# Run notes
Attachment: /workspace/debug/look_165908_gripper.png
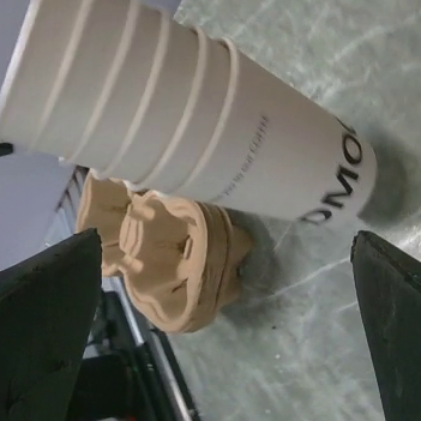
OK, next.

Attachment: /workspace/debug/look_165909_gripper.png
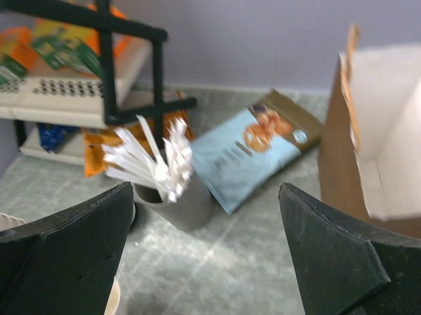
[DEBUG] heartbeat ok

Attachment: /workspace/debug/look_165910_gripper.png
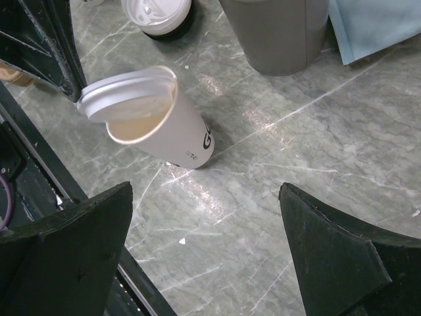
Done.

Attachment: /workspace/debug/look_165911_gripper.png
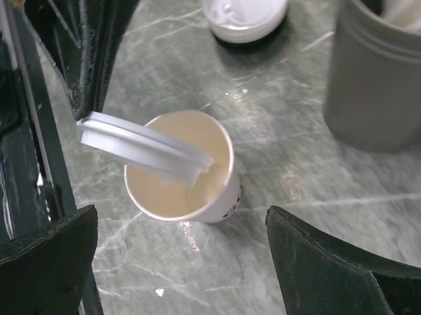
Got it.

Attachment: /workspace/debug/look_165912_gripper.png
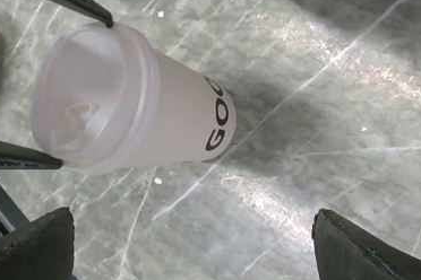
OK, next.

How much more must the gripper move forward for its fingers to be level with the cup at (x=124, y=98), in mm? About 88 mm.
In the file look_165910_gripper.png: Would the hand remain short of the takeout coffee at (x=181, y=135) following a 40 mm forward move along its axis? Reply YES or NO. YES.
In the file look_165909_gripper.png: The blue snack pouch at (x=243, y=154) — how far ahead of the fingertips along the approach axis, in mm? About 280 mm.
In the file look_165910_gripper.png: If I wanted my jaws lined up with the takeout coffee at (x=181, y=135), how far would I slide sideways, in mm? 28 mm to the left.
